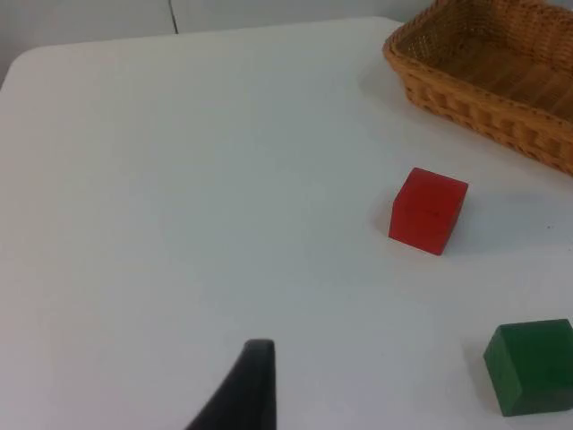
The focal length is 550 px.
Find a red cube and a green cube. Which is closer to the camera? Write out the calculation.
Red cube: at (428, 202), depth ≈ 46.2 cm
Green cube: at (528, 356), depth ≈ 37.2 cm
Comparison: 37.2 < 46.2
Closer: green cube
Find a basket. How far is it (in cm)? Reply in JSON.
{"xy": [486, 64], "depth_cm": 64.7}
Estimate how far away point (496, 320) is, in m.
0.444
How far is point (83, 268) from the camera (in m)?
0.496
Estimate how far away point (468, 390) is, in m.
0.408
